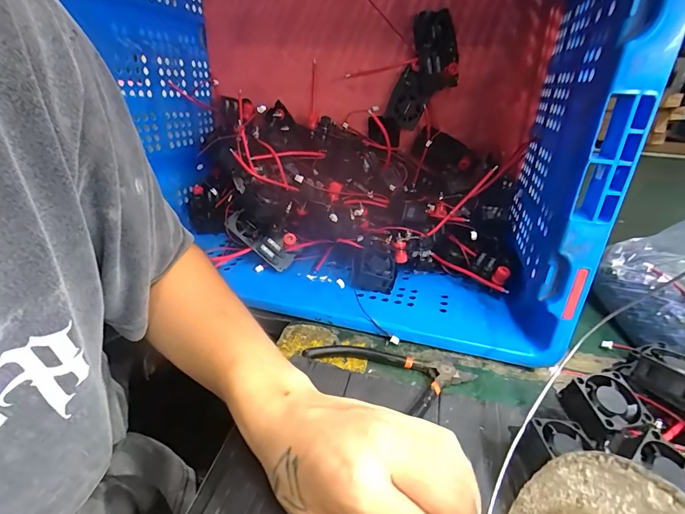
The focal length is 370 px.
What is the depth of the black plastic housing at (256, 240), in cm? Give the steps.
Edge pixels: (232, 213), (292, 262)
Physical size ≈ 10.0 cm
Size in the image = √((292 - 232)² + (262 - 213)²) = 77 px
Depth = focal length · physical size / size in the image = 370 · 10.0 / 77 = 48.1 cm
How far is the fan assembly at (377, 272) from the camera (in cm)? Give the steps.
Edge pixels: (374, 244), (374, 292)
Physical size ≈ 5.8 cm
Size in the image = 292 - 244 = 48 px
Depth = focal length · physical size / size in the image = 370 · 5.8 / 48 = 44.7 cm
